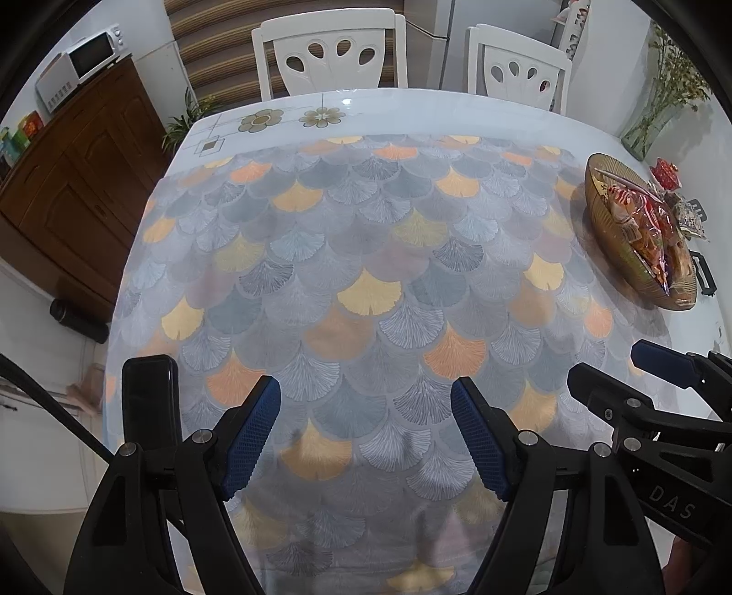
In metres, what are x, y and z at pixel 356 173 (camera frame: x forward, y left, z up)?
(0.313, 0.008, 0.159)

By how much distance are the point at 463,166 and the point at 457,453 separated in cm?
33.2

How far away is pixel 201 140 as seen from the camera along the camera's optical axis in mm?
394

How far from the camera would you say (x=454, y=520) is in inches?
6.81

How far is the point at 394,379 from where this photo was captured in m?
0.22

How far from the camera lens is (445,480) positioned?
18.9 centimetres

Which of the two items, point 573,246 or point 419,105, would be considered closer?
point 573,246

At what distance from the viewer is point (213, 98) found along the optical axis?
118.3 centimetres

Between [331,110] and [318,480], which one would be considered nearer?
[318,480]

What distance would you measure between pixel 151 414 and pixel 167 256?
18.0cm

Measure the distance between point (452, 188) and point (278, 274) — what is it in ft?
0.73

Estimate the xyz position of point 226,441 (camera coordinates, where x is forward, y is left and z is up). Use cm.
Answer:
(7.3, 4.3, -4.2)

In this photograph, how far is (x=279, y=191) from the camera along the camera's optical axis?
0.997ft

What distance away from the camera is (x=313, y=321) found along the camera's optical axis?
0.797 feet

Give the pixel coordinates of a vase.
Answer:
(649,123)

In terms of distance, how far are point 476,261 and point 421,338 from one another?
102mm

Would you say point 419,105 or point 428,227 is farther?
point 419,105

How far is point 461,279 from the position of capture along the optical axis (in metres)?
0.26
